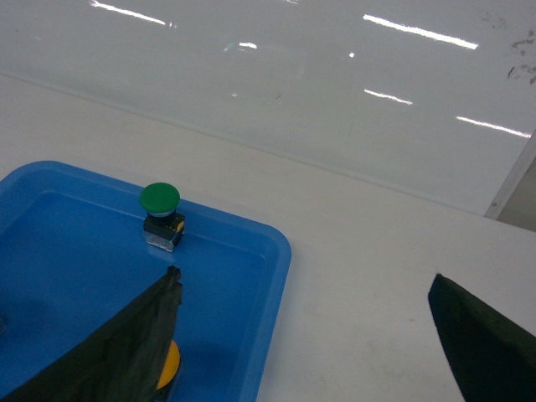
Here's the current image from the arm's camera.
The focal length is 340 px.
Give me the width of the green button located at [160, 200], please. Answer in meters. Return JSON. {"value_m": 0.037}
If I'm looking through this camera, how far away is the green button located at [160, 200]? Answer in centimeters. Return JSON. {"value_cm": 31.8}
